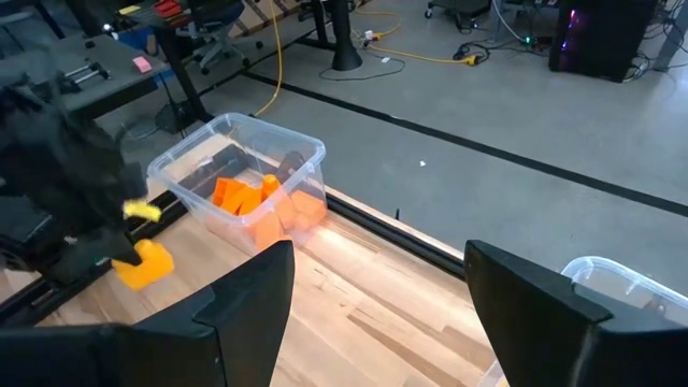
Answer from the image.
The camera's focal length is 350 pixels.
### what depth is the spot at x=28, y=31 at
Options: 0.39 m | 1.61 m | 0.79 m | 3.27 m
3.27 m

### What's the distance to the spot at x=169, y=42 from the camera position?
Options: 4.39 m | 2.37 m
2.37 m

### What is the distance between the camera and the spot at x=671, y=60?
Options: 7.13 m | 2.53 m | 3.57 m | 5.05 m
2.53 m

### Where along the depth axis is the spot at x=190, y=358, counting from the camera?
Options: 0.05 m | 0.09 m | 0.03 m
0.05 m

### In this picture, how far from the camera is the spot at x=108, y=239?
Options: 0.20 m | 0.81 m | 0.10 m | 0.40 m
0.40 m

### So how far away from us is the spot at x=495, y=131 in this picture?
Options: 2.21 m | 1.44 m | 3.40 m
2.21 m

